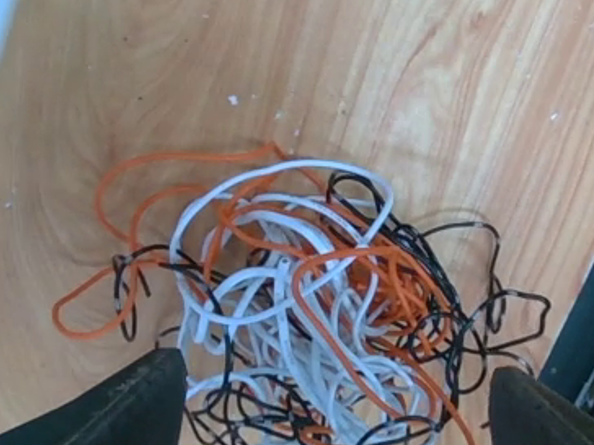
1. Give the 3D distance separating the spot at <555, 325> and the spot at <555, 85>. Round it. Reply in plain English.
Straight-line distance, the spot at <555, 325> to the spot at <555, 85>: 9 cm.
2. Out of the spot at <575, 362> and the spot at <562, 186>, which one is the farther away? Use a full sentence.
Comparing how far the spot at <575, 362> and the spot at <562, 186> are from the camera, the farther is the spot at <575, 362>.
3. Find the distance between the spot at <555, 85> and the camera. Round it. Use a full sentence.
The depth at the spot at <555, 85> is 22 cm.
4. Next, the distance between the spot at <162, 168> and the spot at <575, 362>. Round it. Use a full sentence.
distance from the spot at <162, 168> to the spot at <575, 362> is roughly 18 cm
